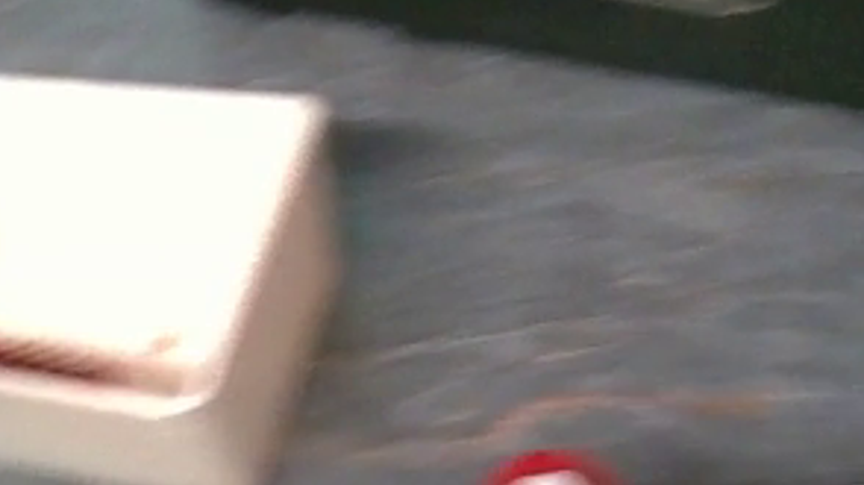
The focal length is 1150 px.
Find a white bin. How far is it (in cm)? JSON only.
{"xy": [142, 227], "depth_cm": 40.1}
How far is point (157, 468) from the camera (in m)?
0.328
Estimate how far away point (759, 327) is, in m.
0.346
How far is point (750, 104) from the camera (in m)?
0.393
